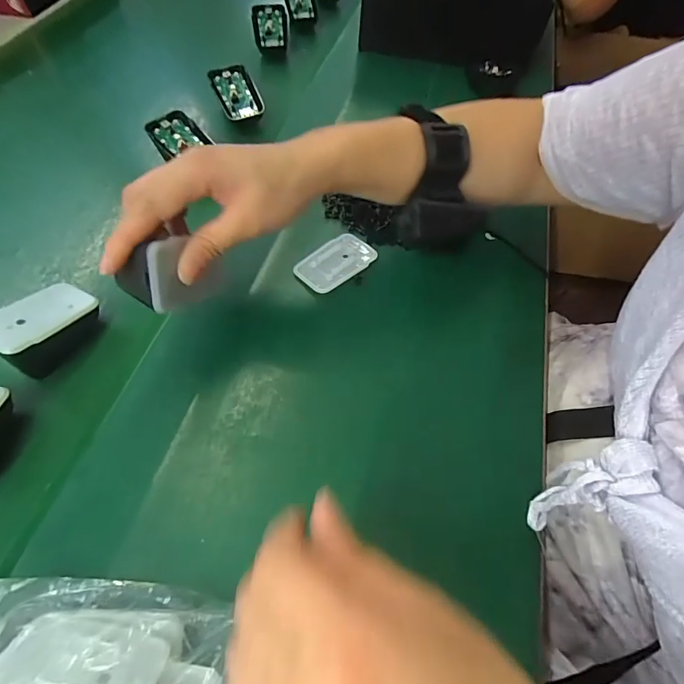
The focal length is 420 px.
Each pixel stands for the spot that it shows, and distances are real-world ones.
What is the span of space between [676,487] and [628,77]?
244 mm

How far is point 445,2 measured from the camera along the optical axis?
18.89 inches

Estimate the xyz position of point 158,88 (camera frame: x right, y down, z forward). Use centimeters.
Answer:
(-31.5, -44.0, 73.3)

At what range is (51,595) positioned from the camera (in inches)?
8.88

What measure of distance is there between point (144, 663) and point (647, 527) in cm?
24.4

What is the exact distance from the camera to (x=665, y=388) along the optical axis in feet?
0.690

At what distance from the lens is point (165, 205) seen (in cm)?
24.1

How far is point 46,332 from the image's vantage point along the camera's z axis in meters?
0.296

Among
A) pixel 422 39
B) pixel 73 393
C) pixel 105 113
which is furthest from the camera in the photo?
pixel 105 113

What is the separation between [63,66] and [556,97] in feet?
2.082

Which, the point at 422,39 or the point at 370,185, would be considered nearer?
the point at 370,185

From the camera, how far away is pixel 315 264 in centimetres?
36.6

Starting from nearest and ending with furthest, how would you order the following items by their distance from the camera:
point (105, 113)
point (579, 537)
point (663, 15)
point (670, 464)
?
point (670, 464) → point (579, 537) → point (105, 113) → point (663, 15)

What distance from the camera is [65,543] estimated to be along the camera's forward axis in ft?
0.875

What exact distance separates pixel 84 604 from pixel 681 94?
41.5 cm

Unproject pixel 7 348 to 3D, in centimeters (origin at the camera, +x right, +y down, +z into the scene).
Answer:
(-21.3, 0.3, 28.0)

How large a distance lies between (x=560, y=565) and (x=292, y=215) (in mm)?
307

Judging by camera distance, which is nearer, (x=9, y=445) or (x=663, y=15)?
(x=9, y=445)

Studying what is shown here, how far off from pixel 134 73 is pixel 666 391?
82.4 cm

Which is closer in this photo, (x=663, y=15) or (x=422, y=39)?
(x=422, y=39)

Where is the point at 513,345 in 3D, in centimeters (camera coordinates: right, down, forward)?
(15.0, 0.2, 35.9)

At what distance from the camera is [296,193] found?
26.4 centimetres

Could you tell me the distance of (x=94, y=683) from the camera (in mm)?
198
